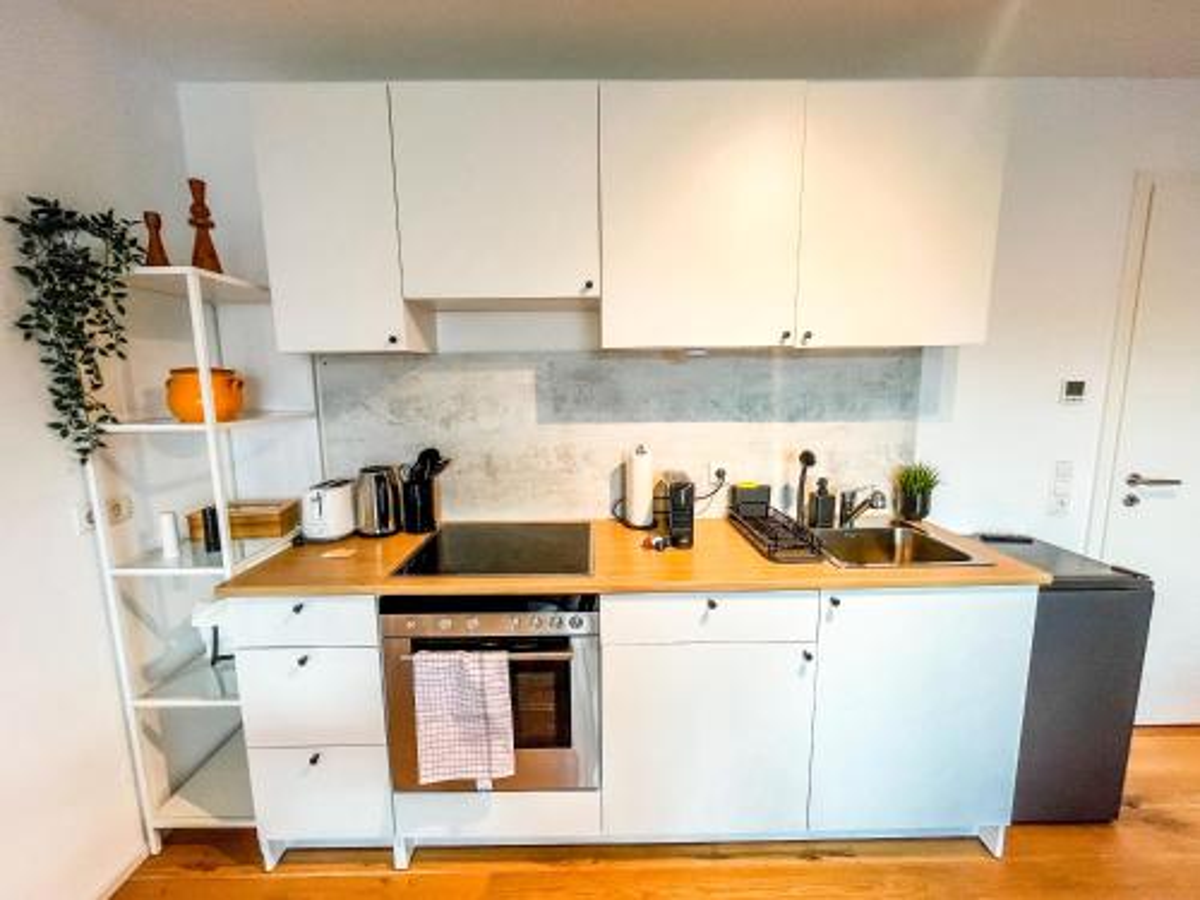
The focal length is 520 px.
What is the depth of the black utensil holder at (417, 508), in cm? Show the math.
Endpoints: (417, 477), (420, 534)
True size ≈ 20.5 cm
Apparent size = √((420 - 417)² + (534 - 477)²) = 57 px
Distance from the camera = focal length · true size / apparent size = 520 · 20.5 / 57 = 187.0 cm
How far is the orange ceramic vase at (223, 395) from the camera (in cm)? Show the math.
Endpoints: (165, 395), (245, 395)
True size ≈ 23.0 cm
Apparent size = 245 - 165 = 80 px
Distance from the camera = focal length · true size / apparent size = 520 · 23.0 / 80 = 149.5 cm
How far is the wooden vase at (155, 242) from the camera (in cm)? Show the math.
Endpoints: (155, 211), (157, 267)
True size ≈ 16.1 cm
Apparent size = √((157 - 155)² + (267 - 211)²) = 56 px
Distance from the camera = focal length · true size / apparent size = 520 · 16.1 / 56 = 149.5 cm
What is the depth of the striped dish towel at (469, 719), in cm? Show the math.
Endpoints: (479, 651), (479, 787)
True size ≈ 38.5 cm
Apparent size = 787 - 651 = 136 px
Distance from the camera = focal length · true size / apparent size = 520 · 38.5 / 136 = 147.2 cm
